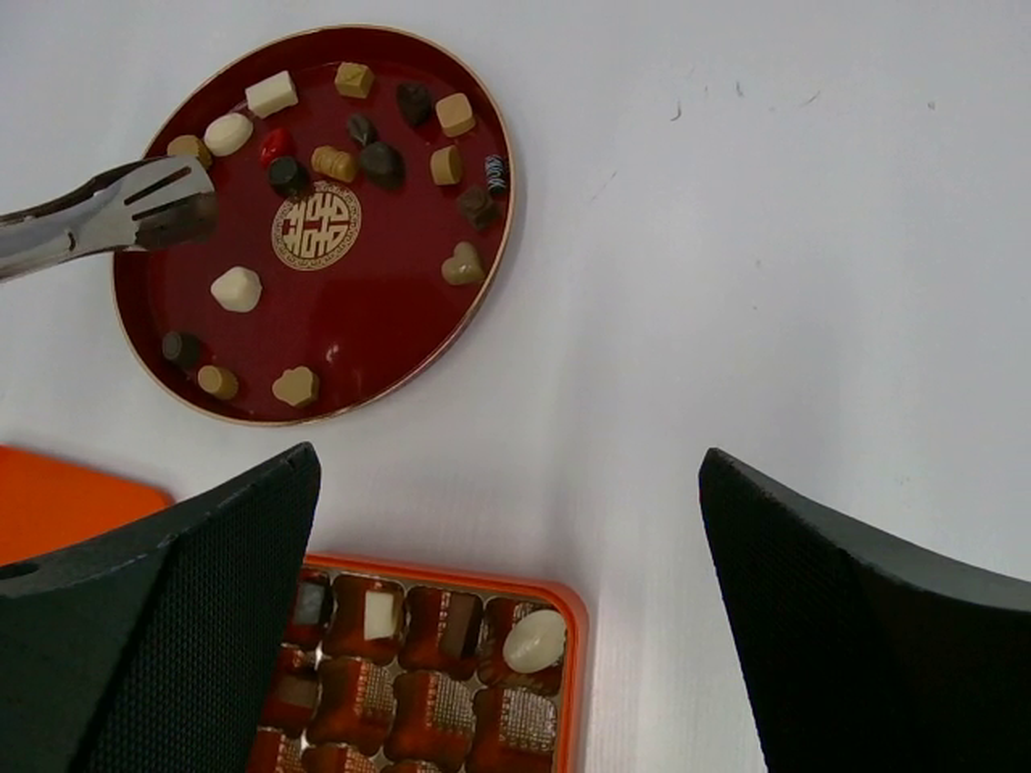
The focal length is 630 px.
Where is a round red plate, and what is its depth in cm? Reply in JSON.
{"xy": [371, 318], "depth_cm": 42.2}
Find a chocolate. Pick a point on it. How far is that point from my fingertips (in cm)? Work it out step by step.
Where the fingertips would meet: pixel (506, 462), depth ≈ 14.9 cm
Chocolate: pixel (380, 161), depth ≈ 43.3 cm
Forward = object depth - fingertip depth = 43.3 - 14.9 = 28.4 cm
Right of the fingertips ≈ -9.2 cm
Down from the fingertips ≈ -17.2 cm
Total distance = √(forward² + right² + down²) = √(28.4² + (-9.2)² + (-17.2)²) = 34.5 cm
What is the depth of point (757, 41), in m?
0.42
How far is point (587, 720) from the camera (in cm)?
34.0
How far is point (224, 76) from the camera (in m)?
0.47
